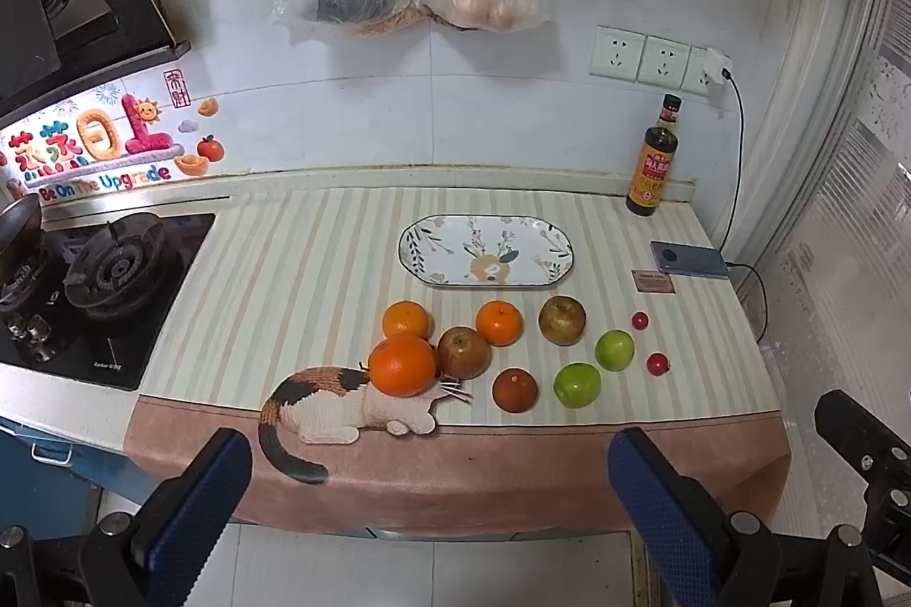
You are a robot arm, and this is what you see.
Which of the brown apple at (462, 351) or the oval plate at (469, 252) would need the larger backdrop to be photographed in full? the oval plate
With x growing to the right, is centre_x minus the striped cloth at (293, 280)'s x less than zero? no
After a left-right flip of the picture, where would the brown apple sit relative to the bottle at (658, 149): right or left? right
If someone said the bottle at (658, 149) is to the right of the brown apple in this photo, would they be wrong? no
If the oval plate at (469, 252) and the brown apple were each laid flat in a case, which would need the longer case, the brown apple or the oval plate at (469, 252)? the oval plate
